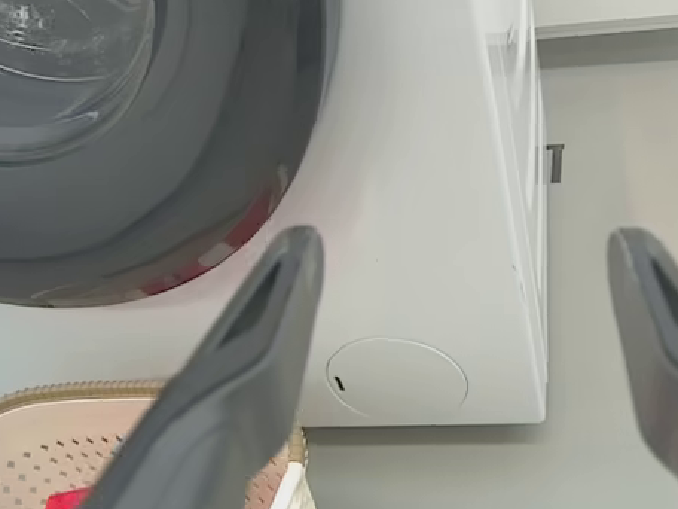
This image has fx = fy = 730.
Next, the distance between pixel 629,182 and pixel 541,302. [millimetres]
298 millimetres
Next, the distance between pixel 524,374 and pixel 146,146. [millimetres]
289 millimetres
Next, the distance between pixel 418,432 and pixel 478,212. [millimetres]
248 millimetres
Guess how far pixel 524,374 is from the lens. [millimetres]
505 millimetres
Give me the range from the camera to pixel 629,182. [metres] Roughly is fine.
0.77 metres
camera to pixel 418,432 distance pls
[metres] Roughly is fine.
0.60 metres
